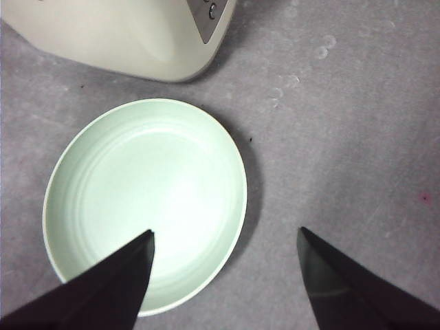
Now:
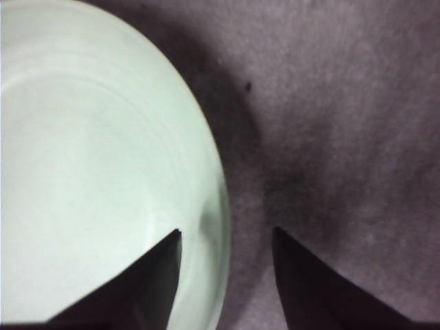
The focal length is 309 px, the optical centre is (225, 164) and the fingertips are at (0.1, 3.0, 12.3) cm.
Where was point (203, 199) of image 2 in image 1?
[237, 186]
